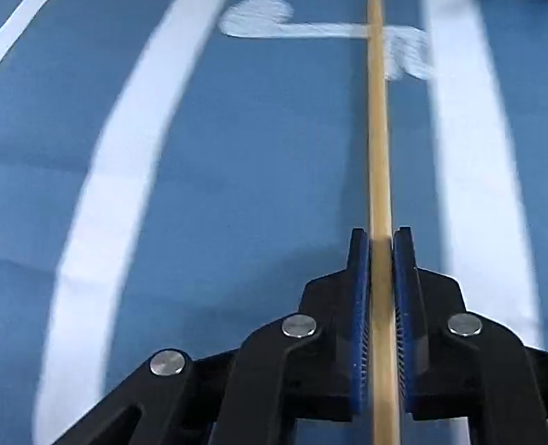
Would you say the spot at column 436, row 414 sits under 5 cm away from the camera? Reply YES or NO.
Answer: NO
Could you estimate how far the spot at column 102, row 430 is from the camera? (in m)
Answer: about 0.060 m
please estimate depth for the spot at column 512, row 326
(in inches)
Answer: about 4.5 in
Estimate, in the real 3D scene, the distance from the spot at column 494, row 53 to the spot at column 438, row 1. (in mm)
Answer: about 45 mm
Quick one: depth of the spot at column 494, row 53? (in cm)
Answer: about 16.4 cm
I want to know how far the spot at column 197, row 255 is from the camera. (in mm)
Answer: about 140 mm
